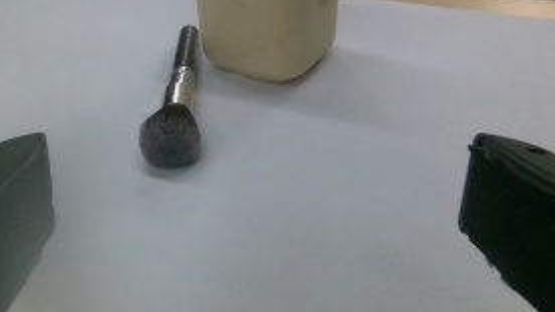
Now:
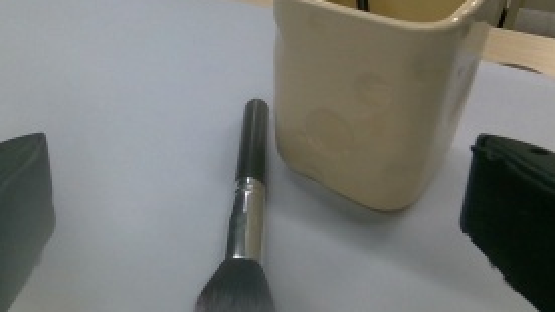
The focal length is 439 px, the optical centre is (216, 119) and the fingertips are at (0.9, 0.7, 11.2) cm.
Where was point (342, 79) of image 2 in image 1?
out of view
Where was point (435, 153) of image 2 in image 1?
[315, 33]
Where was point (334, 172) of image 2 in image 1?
[245, 55]
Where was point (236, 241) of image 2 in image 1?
[171, 95]
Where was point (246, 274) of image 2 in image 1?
[177, 107]
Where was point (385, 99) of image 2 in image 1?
out of view
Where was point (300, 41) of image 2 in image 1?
out of view
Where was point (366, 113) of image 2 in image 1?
out of view
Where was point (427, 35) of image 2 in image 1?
out of view
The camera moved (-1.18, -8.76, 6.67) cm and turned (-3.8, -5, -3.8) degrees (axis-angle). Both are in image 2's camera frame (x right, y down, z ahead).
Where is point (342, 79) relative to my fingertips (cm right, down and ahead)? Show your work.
Match in image 1: out of view, so can't triangulate
Depth by eye ≈ 18.7 cm
Right of the camera = (x − centre x) × depth / focal length = (342 − 216) × 18.7 / 439 = 5.4 cm
Down from the camera = (y − centre y) × depth / focal length = (79 − 119) × 18.7 / 439 = -1.7 cm
From the fingertips = (right, down, depth) − fingertips = (5.4, -1.7, 18.7) − (0.9, 0.7, 11.2) = (4.5, -2.4, 7.5) cm
Between the fingers? no
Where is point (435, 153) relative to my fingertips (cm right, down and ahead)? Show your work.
Match in image 1: (315, 33)
Lens distortion: small
Corrected for the turn = (315, 33) rotated by (3.8, 5, 3.8) degrees = (365, 8)
Shift in y = 8 − 153 = -145 px
Pixels from centre = 8 − 119 = -111 px
Depth = (focal length × move down − pixels from centre × move ahead) / shift = (439 × (-8.76) − (-111) × 6.67) / (-145) = (-3845.64 − (-740.37)) / (-145) = -3105.27 / (-145) = 21.4 cm
Right of the camera = (x − centre x) × depth / focal length = (435 − 216) × 21.4 / 439 = 10.7 cm
Down from the camera = (y − centre y) × depth / focal length = (153 − 119) × 21.4 / 439 = 1.7 cm
From the fingertips = (right, down, depth) − fingertips = (10.7, 1.7, 21.4) − (0.9, 0.7, 11.2) = (9.8, 1.0, 10.2) cm
Between the fingers? no
